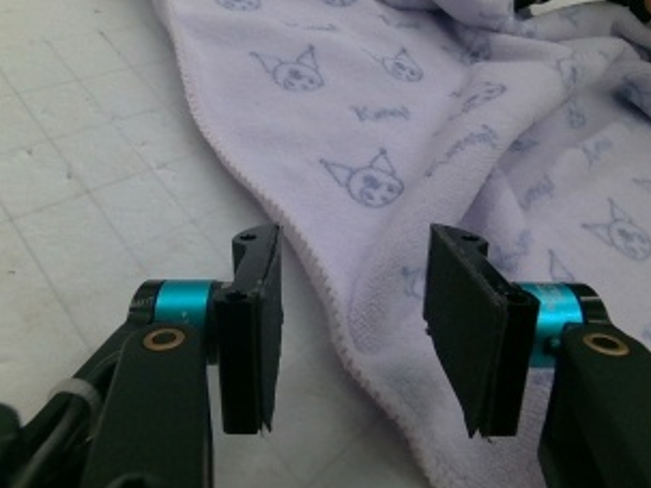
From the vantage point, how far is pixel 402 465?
10.0cm

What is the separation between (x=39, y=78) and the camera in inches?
5.93

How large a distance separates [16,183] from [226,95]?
0.074m

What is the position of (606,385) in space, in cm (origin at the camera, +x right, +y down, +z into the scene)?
(3.6, 1.8, 6.1)

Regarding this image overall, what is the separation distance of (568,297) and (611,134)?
0.179 metres

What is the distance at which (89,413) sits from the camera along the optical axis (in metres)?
0.060

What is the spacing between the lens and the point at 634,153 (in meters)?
0.220

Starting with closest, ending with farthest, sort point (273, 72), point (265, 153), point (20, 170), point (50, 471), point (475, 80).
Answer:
point (50, 471)
point (20, 170)
point (265, 153)
point (273, 72)
point (475, 80)

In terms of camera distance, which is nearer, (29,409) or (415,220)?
(29,409)

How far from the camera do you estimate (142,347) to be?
6.5 centimetres

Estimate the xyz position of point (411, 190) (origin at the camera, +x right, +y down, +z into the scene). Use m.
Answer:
(0.027, -0.017, 0.150)

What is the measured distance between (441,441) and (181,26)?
0.168 m

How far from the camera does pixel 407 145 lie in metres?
0.176

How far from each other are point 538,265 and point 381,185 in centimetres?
5.8

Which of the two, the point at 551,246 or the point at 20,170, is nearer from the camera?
the point at 20,170

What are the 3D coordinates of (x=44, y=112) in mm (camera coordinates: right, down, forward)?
(-88, -41, 142)

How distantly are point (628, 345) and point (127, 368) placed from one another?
71mm

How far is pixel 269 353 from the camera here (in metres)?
0.079

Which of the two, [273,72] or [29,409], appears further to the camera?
[273,72]

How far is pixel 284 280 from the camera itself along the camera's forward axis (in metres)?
0.115

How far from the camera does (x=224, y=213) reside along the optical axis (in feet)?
0.453

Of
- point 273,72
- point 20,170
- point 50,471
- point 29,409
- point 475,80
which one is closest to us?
point 50,471

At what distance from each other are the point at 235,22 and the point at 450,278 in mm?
149
